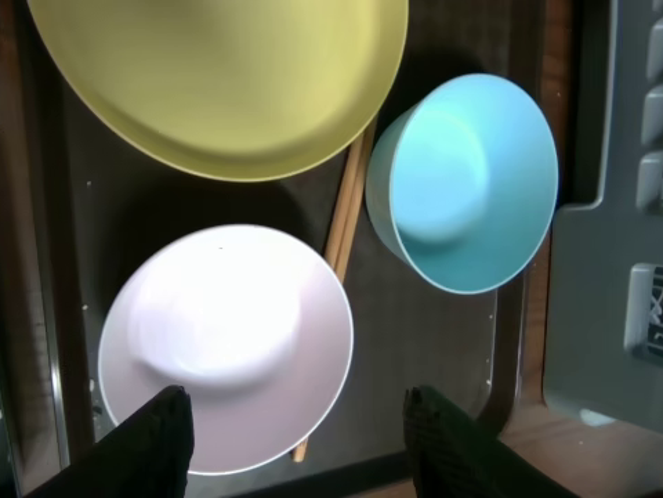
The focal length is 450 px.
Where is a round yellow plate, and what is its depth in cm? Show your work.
Location: (238, 85)
Endpoints: (75, 90), (387, 90)
Span in the image = 387 - 75 = 312 px
Physical span ~ 15.8 cm
Depth = focal length * physical span / span in the image = 450 * 15.8 / 312 = 22.8 cm
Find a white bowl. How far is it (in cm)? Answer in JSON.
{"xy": [228, 325], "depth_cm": 24.9}
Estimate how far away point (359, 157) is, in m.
0.264
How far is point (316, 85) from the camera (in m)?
0.251
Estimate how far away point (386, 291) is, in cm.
28.6
